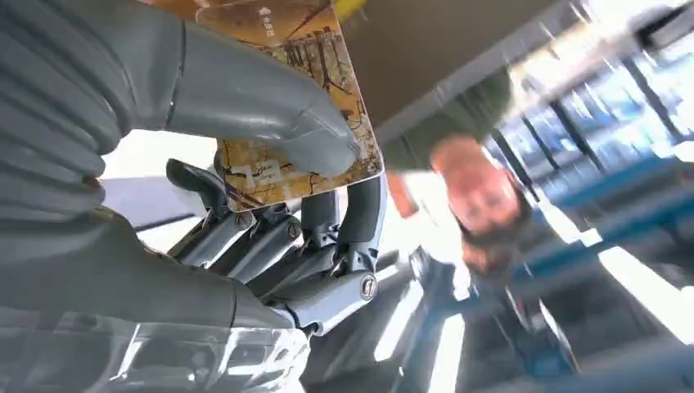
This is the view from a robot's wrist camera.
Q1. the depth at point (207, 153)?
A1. 31.6 in

